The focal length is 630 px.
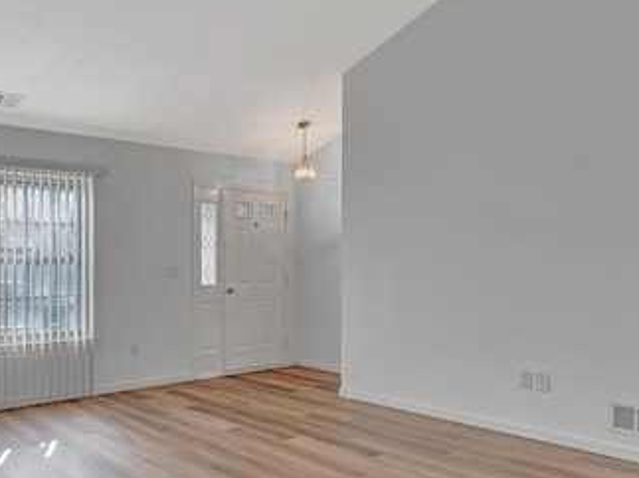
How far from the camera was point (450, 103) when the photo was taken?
5341mm

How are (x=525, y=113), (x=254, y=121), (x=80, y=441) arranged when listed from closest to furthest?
1. (x=80, y=441)
2. (x=525, y=113)
3. (x=254, y=121)

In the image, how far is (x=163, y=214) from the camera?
6.26 m

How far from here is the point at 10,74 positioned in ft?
14.5

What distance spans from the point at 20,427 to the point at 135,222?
88.9 inches

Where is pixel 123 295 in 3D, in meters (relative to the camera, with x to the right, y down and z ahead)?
(-1.90, 0.55, 5.90)

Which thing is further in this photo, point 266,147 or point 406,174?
point 266,147

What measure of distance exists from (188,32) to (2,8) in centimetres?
132

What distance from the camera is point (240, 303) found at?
276 inches

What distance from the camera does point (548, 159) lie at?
15.9ft

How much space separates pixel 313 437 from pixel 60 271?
2681 millimetres

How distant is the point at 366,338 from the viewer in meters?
5.77

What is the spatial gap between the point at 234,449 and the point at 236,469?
0.39 meters

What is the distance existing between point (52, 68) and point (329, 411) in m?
3.54

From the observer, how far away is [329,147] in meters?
7.33

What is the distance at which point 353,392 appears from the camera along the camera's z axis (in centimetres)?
584

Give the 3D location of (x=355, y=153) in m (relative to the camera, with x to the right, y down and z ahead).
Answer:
(0.29, -0.78, 5.88)

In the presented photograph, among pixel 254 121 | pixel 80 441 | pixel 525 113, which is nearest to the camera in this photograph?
pixel 80 441

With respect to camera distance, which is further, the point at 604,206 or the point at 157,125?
the point at 157,125

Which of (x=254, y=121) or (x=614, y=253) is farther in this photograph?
(x=254, y=121)

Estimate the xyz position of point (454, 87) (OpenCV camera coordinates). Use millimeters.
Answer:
(1031, -1205, 5314)

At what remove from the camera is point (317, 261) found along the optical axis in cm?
746

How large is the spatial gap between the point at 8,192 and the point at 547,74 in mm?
4305
